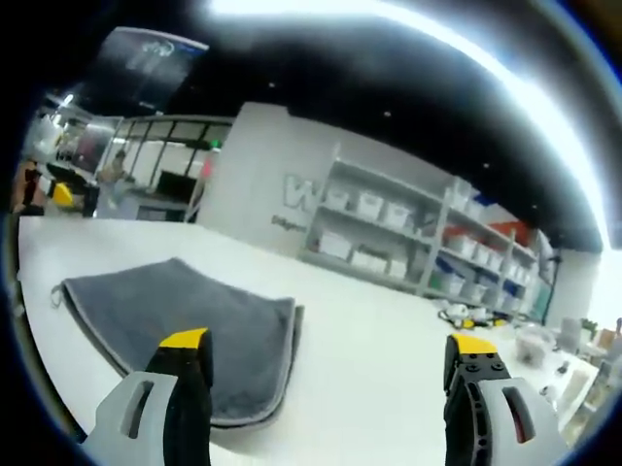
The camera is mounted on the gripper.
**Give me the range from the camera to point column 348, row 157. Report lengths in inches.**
about 111.3 inches

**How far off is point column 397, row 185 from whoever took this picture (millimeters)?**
about 2341 millimeters

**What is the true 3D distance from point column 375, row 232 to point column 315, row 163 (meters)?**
about 1.304 meters

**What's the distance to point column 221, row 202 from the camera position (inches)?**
about 104.4 inches

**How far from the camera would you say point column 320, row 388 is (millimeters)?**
about 222 millimeters

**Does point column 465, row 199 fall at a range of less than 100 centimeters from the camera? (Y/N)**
N

